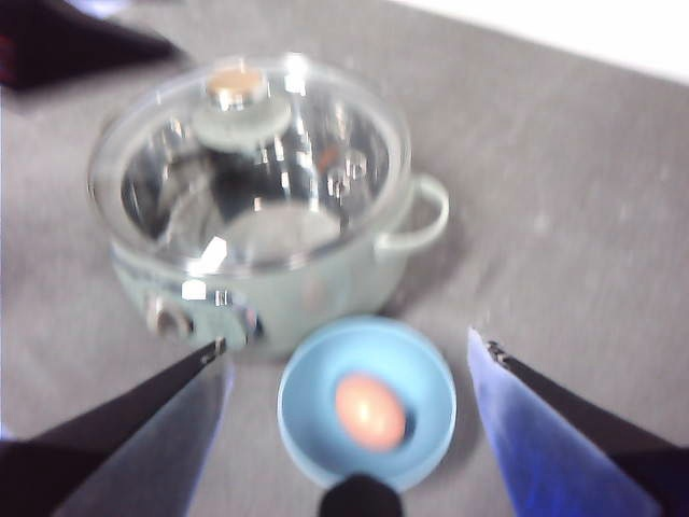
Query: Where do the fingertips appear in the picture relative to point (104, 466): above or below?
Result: In the picture, the fingertips are above point (104, 466).
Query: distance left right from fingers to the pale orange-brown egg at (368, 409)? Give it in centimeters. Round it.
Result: 1 centimeter to the right.
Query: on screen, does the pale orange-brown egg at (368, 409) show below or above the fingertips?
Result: In the image, the pale orange-brown egg at (368, 409) is below the fingertips.
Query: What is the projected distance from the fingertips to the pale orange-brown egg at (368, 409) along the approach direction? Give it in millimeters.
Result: 166 millimeters.
